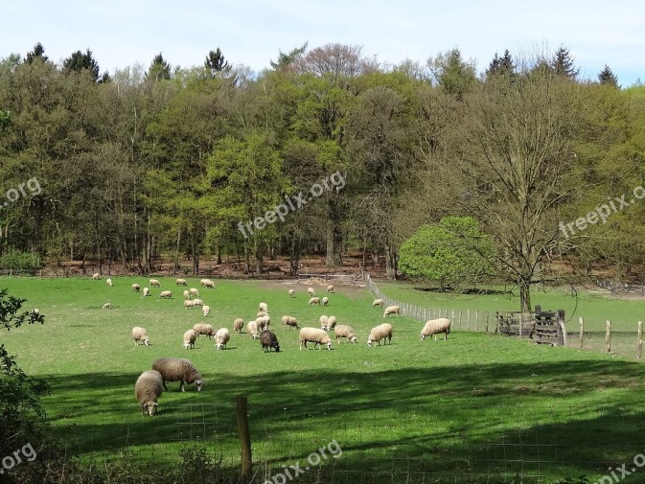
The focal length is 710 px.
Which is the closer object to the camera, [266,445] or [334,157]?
[266,445]

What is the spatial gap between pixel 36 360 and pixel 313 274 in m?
50.1

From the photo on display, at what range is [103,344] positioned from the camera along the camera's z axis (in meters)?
34.1

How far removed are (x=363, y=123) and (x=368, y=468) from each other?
68102 millimetres

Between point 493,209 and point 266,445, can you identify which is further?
point 493,209

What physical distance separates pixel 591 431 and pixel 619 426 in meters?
0.89

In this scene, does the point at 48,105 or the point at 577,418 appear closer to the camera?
the point at 577,418

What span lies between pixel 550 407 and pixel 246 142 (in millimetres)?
62458

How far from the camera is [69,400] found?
64.2 ft

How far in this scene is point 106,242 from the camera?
7935 centimetres

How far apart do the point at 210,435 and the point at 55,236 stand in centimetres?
6208

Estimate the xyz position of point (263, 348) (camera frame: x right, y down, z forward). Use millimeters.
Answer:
(-2766, 4949, 32946)

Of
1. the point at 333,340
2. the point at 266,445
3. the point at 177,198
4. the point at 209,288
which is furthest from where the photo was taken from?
the point at 177,198

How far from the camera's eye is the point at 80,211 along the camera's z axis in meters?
73.1

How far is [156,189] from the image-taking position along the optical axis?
7763cm

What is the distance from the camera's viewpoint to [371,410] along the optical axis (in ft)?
57.5

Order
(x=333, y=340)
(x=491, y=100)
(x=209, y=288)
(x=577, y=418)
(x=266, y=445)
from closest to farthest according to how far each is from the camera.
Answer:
(x=266, y=445) → (x=577, y=418) → (x=333, y=340) → (x=491, y=100) → (x=209, y=288)

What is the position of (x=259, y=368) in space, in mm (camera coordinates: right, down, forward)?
(-2386, 4768, 26698)

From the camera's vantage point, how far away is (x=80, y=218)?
72016 mm

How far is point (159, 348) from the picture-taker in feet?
107

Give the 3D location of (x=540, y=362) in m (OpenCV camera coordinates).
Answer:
(8.04, 4.46, 26.28)

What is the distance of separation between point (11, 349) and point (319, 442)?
23.2 m

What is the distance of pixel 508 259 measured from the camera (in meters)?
40.4
